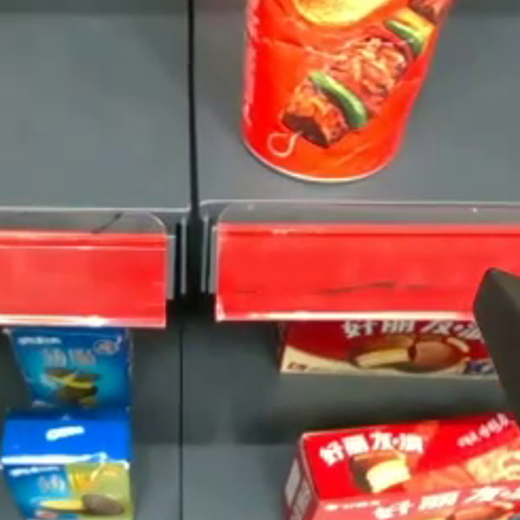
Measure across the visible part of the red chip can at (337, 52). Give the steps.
Real span: about 6.5 cm
Edges: (245, 49), (431, 56)
Apparent span = sqrt((431 - 245)^2 + (56 - 49)^2) = 186 px
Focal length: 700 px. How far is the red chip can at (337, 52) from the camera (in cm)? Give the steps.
Distance = focal length * real span / apparent span = 700 * 6.5 / 186 = 24.5 cm
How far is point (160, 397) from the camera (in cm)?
69.3
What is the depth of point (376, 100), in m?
0.249
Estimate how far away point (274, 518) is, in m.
0.619
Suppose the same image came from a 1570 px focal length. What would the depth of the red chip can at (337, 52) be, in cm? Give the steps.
Distance = focal length * real span / apparent span = 1570 * 6.5 / 186 = 54.9 cm
